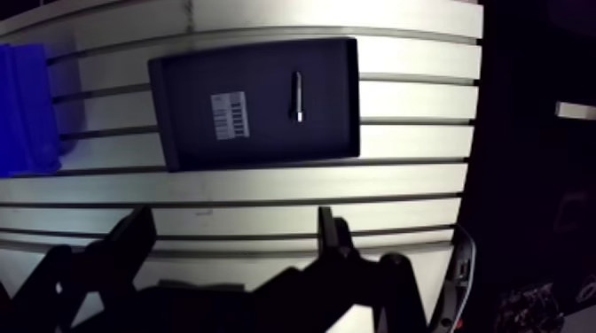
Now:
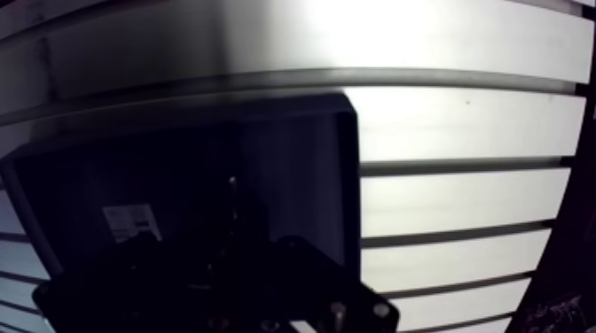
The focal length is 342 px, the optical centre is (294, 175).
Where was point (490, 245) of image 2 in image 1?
[436, 132]
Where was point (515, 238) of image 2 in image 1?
[452, 130]
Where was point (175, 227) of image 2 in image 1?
[258, 106]
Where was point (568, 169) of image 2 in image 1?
[480, 88]
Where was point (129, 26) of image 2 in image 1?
out of view
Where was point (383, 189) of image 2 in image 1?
[371, 88]
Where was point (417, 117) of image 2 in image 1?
[386, 51]
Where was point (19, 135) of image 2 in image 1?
[154, 53]
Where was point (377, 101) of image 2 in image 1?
[367, 42]
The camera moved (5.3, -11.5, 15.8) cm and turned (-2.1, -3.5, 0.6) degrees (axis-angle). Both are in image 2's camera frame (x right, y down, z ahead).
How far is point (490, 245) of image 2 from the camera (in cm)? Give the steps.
Same point in image 1: (436, 132)
Lens distortion: too large to triangulate
Depth by eye ≈ 20.4 cm
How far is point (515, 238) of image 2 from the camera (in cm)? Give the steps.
Same point in image 1: (452, 130)
Lens distortion: too large to triangulate
Depth by eye ≈ 20.1 cm
